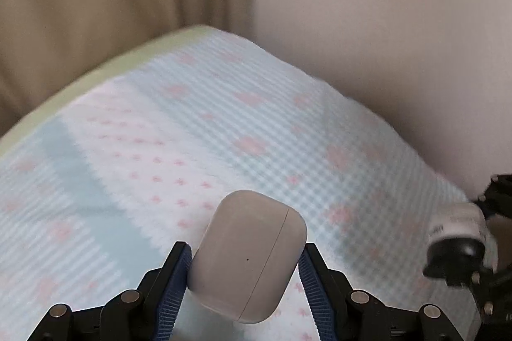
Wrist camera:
Compared with the white earbud case seen at x=247, y=256, the jar is, in distance from the camera, farther.
the way the jar has to move sideways to be horizontally centred in the shot: left.
Moving the white earbud case seen at x=247, y=256 over to the jar requires a horizontal shift in the frame to the right.
